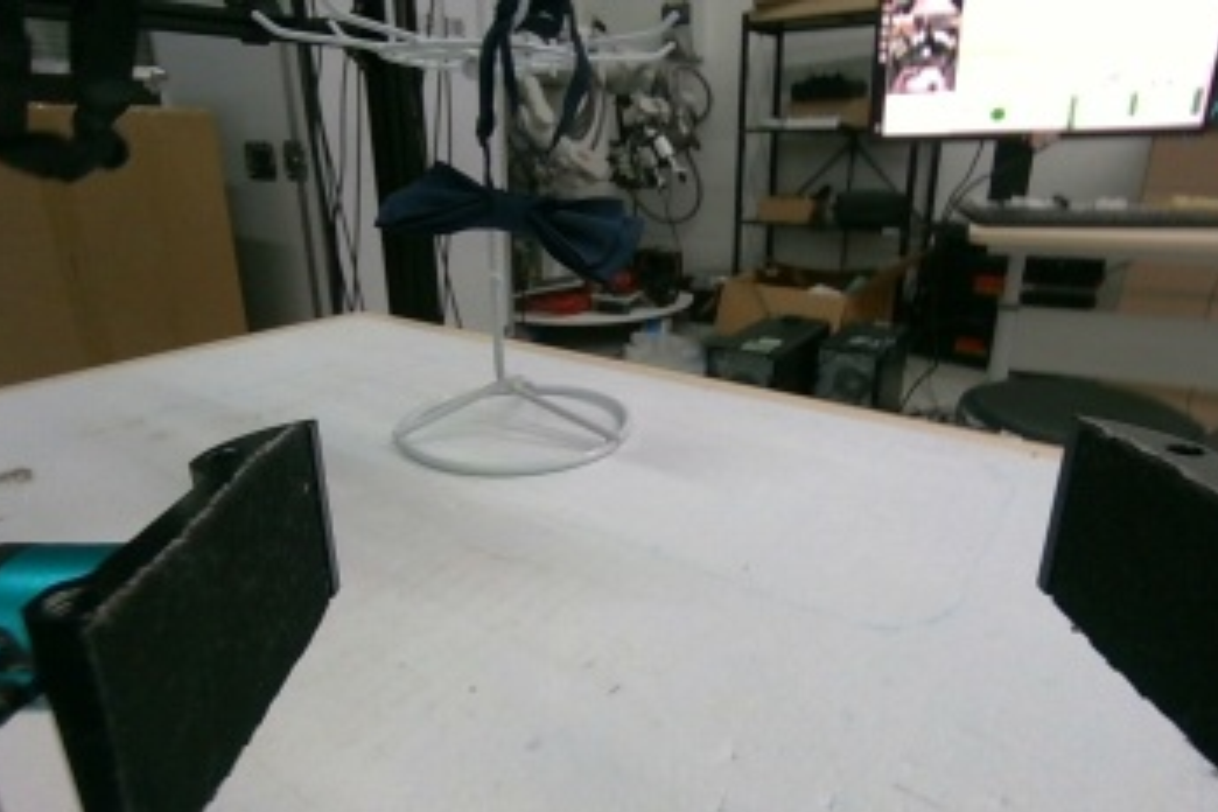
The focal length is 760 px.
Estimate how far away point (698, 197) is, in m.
3.470
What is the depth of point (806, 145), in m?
3.212
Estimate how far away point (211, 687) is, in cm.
6.5
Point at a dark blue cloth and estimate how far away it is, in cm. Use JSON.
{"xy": [586, 232], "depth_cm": 34.2}
